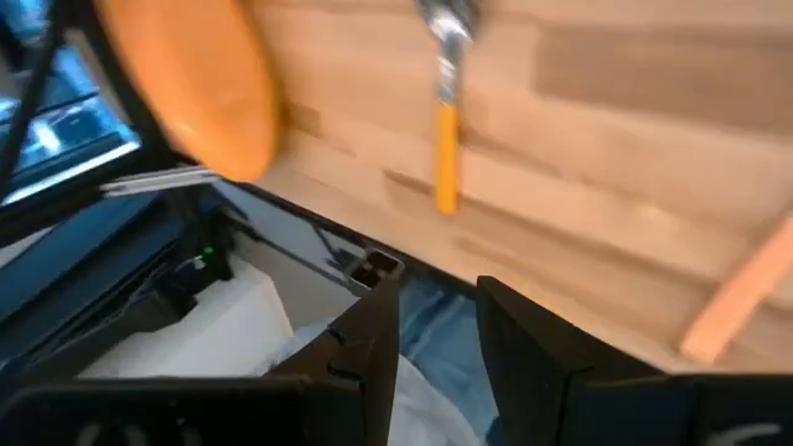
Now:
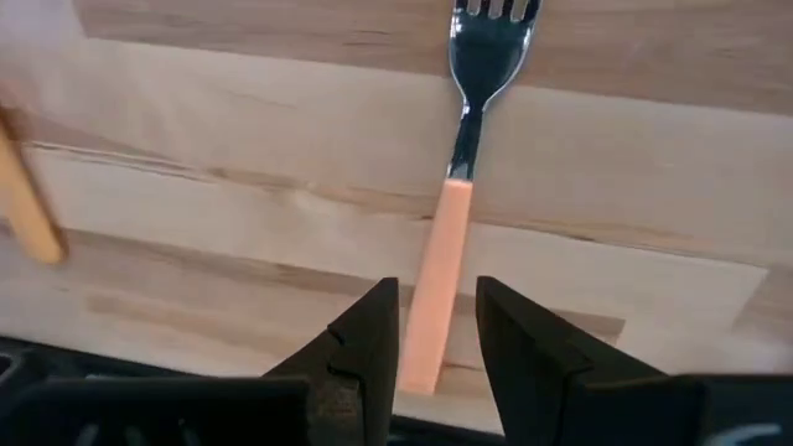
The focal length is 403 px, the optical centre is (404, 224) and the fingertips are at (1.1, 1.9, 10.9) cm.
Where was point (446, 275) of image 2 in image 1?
[754, 282]
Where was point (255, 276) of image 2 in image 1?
[581, 248]
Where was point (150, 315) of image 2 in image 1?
[491, 256]
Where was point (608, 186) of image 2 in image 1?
out of view
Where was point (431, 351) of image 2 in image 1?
[718, 331]
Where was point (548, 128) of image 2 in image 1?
out of view
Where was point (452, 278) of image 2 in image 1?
[761, 286]
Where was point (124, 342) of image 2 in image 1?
[462, 266]
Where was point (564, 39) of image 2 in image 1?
out of view
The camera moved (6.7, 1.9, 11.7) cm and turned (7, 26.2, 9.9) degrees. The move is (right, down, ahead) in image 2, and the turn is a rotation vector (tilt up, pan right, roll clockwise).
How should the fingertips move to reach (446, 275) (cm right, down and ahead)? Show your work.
Match in image 1: (754, 282)
Lens distortion: small
Without the rotation = (754, 282) rotated by (-7, -26.2, -9.9) degrees = (521, 280)
Disparity in x = 521 - 446 = 75 px
Pixels from centre = 521 - 404 = 117 px
Depth = (focal length * move right - pixels from centre * move ahead) / disparity = (403 * 6.7 - 117 * 11.7) / 75 = (2700.1 - 1368.9) / 75 = 1331.2 / 75 = 17.7 cm
Right of the camera = (x - centre x) * depth / focal length = (446 - 404) * 17.7 / 403 = 1.8 cm
Down from the camera = (y - centre y) * depth / focal length = (275 - 224) * 17.7 / 403 = 2.2 cm
From the fingertips = (right, down, depth) - fingertips = (1.8, 2.2, 17.7) - (1.1, 1.9, 10.9) = (0.7, 0.3, 6.8) cm
Between the fingers? no
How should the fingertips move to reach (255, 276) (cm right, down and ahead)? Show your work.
Match in image 1: (581, 248)
Lens distortion: small
Without the rotation = (581, 248) rotated by (-7, -26.2, -9.9) degrees = (393, 281)
Disparity in x = 393 - 255 = 138 px
Pixels from centre = 393 - 404 = -11 px
Depth = (focal length * move right - pixels from centre * move ahead) / disparity = (403 * 6.7 - (-11) * 11.7) / 138 = (2700.1 - (-128.7)) / 138 = 2828.8 / 138 = 20.5 cm
Right of the camera = (x - centre x) * depth / focal length = (255 - 404) * 20.5 / 403 = -7.6 cm
Down from the camera = (y - centre y) * depth / focal length = (276 - 224) * 20.5 / 403 = 2.6 cm
From the fingertips = (right, down, depth) - fingertips = (-7.6, 2.6, 20.5) - (1.1, 1.9, 10.9) = (-8.7, 0.7, 9.6) cm
Between the fingers? no
